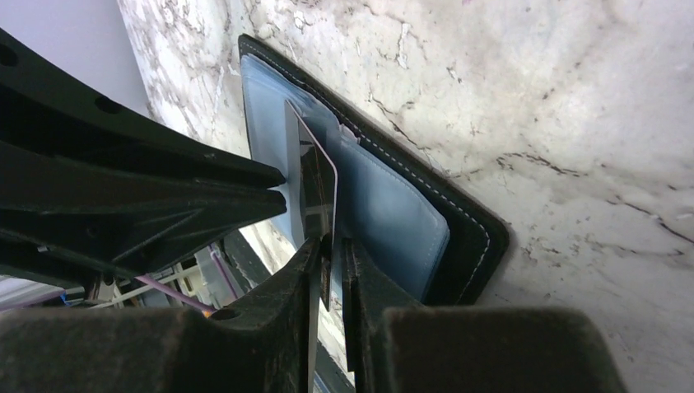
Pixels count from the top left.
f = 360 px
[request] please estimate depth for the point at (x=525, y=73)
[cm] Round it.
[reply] ~7 centimetres.
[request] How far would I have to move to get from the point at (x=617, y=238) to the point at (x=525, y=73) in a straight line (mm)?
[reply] ~38 millimetres.
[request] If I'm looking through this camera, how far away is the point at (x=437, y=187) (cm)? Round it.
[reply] ~10 centimetres.
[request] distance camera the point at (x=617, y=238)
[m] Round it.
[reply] ~0.07 metres.
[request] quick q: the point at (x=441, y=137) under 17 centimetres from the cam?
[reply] Yes.
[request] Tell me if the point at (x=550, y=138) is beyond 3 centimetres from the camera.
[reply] Yes.
